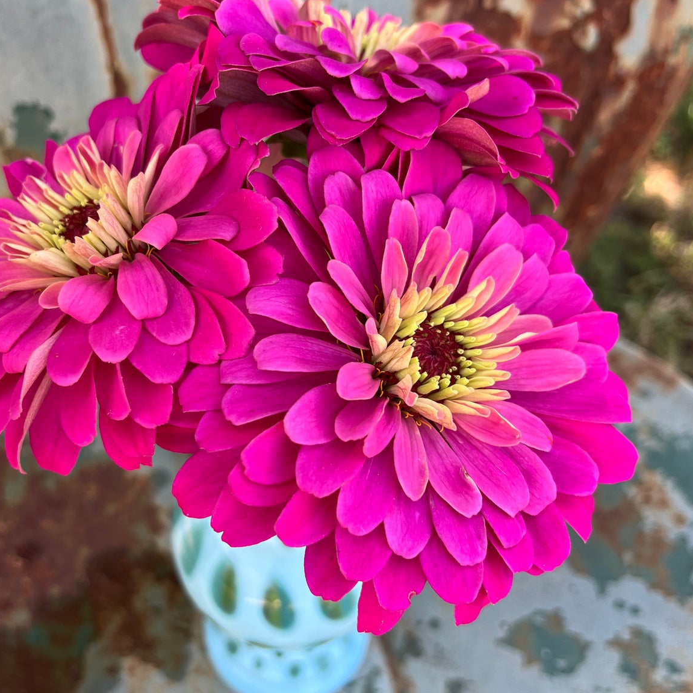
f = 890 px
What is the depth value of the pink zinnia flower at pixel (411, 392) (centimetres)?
approx. 19.8 centimetres
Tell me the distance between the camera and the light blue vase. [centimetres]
approx. 27.1 centimetres
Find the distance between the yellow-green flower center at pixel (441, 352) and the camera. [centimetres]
approx. 20.6 centimetres
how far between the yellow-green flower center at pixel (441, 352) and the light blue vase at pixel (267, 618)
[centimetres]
approx. 11.3 centimetres
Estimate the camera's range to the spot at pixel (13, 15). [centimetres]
approx. 30.4 centimetres
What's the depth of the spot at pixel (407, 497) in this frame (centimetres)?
approx. 19.0 centimetres
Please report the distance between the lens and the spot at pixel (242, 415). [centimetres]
approx. 18.3 centimetres
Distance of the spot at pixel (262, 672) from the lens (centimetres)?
approx. 31.6 centimetres
